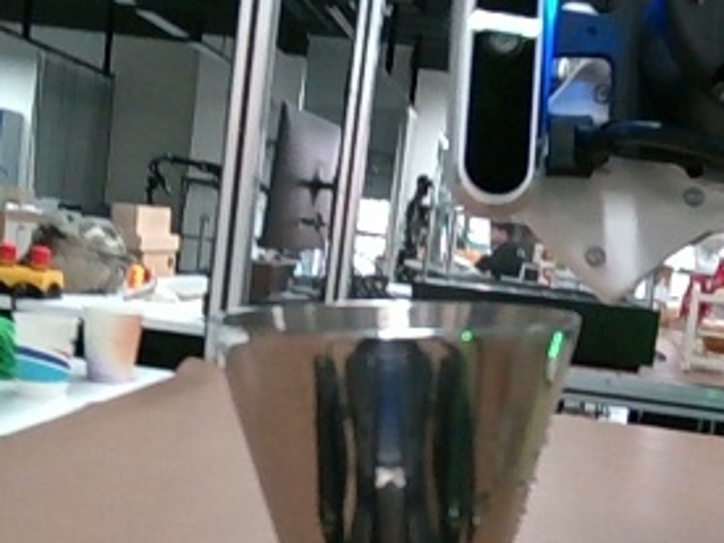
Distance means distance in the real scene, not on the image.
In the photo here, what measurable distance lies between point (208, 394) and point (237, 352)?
106.8cm

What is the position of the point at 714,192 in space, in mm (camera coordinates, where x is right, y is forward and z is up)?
(104, 293, 23)

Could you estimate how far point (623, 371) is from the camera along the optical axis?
1.975 metres

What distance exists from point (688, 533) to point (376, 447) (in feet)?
2.435

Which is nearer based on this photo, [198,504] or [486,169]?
[486,169]

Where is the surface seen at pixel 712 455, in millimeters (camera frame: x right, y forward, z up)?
(404, 1129, -212)

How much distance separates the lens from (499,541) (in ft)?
0.396

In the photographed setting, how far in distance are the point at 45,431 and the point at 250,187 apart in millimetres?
526

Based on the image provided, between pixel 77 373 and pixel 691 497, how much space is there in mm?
730

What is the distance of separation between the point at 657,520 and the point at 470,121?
61.9 cm

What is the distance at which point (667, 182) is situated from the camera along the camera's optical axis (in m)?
0.296

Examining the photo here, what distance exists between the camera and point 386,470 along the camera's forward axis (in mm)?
111

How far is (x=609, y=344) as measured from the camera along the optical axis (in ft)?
6.569

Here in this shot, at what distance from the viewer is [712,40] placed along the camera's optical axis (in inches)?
9.92

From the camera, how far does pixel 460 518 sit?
0.115 m

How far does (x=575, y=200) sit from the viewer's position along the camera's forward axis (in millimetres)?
300

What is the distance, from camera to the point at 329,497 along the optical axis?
0.114 m

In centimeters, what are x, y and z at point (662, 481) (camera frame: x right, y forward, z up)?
(29.3, 95.7, -20.5)

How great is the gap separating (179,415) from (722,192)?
0.812m
